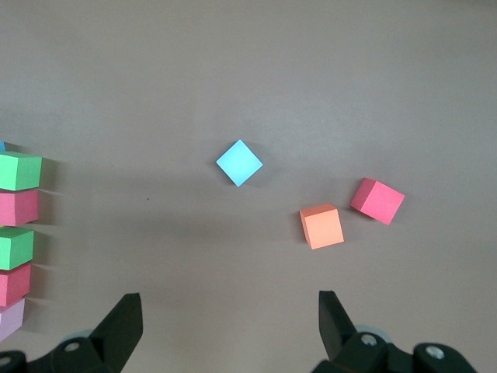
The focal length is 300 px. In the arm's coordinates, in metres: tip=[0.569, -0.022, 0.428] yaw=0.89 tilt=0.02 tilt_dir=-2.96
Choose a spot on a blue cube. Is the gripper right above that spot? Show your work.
Blue cube: pixel (238, 162)
Spot straight below the gripper: (246, 196)
Error right in the image ~ -0.012 m
Error up in the image ~ 0.066 m
Image right, in the arm's axes = (cos(yaw), sin(yaw)) = (cos(0.89), sin(0.89)) = (0.629, 0.777)
Image up, in the arm's axes = (-sin(yaw), cos(yaw)) = (-0.777, 0.629)
Move = error right * image right + error up * image up = -0.012 * (0.629, 0.777) + 0.066 * (-0.777, 0.629) = (-0.059, 0.032) m
Goal = tip + move = (0.569, -0.022) + (-0.059, 0.032) = (0.510, 0.010) m
Distance to move = sqrt((-0.059)**2 + 0.032**2) = 0.067 m
Lined up (within 0.02 m)? 0.067 >= 0.02, so no
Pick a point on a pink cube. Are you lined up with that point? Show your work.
Pink cube: pixel (375, 200)
Spot straight below the gripper: (246, 196)
Error right in the image ~ 0.232 m
Error up in the image ~ -0.004 m
Image right, in the arm's axes = (cos(yaw), sin(yaw)) = (cos(0.89), sin(0.89)) = (0.629, 0.777)
Image up, in the arm's axes = (-sin(yaw), cos(yaw)) = (-0.777, 0.629)
Move = error right * image right + error up * image up = 0.232 * (0.629, 0.777) + (-0.004) * (-0.777, 0.629) = (0.149, 0.178) m
Goal = tip + move = (0.569, -0.022) + (0.149, 0.178) = (0.718, 0.156) m
Distance to move = sqrt(0.149**2 + 0.178**2) = 0.232 m
Lined up (within 0.02 m)? 0.232 >= 0.02, so no
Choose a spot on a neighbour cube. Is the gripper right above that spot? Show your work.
Neighbour cube: pixel (321, 224)
Spot straight below the gripper: (246, 196)
Error right in the image ~ 0.135 m
Error up in the image ~ -0.048 m
Image right, in the arm's axes = (cos(yaw), sin(yaw)) = (cos(0.89), sin(0.89)) = (0.629, 0.777)
Image up, in the arm's axes = (-sin(yaw), cos(yaw)) = (-0.777, 0.629)
Move = error right * image right + error up * image up = 0.135 * (0.629, 0.777) + (-0.048) * (-0.777, 0.629) = (0.122, 0.075) m
Goal = tip + move = (0.569, -0.022) + (0.122, 0.075) = (0.691, 0.053) m
Distance to move = sqrt(0.122**2 + 0.075**2) = 0.143 m
Lined up (within 0.02 m)? 0.143 >= 0.02, so no
